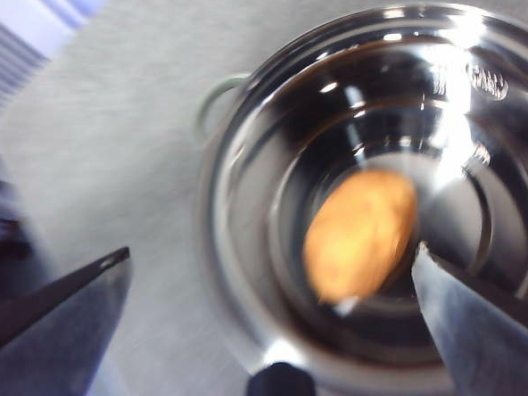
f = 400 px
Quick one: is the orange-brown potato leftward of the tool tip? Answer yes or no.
no

